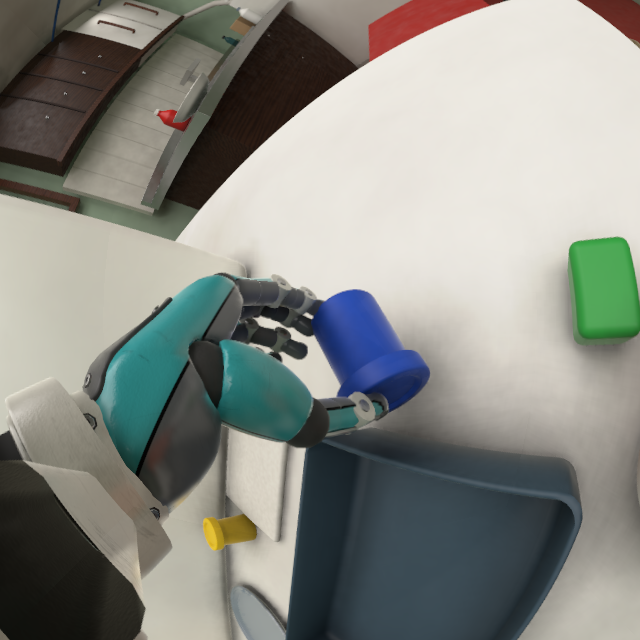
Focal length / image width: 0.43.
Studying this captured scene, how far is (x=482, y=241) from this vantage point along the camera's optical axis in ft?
0.432

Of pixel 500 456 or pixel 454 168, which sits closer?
pixel 500 456

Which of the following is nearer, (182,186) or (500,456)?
(500,456)

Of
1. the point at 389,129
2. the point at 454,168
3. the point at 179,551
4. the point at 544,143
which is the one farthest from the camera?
the point at 179,551

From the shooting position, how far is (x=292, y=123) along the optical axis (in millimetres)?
353

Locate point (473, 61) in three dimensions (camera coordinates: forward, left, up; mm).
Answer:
(135, -133, 223)

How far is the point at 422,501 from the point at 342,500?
0.167 ft

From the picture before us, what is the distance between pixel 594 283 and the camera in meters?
0.065

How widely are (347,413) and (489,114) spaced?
210 mm

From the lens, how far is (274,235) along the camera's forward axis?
306mm

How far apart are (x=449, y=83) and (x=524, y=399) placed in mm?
244

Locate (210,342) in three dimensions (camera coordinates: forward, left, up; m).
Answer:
(0.061, 0.026, -0.005)

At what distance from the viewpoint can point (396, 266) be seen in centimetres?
17.4

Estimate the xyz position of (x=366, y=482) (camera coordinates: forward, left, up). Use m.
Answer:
(0.154, -0.030, -0.104)

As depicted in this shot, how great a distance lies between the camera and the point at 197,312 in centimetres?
6.3

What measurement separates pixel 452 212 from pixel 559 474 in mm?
150

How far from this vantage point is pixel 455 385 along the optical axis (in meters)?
0.131

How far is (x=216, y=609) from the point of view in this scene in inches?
8.94

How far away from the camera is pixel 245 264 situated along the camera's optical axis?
0.349 meters

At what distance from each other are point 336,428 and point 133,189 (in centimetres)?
215.7

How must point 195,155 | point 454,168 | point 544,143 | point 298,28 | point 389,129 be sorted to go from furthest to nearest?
point 298,28, point 195,155, point 389,129, point 454,168, point 544,143

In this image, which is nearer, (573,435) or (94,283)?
(573,435)

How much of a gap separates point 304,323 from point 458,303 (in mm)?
84
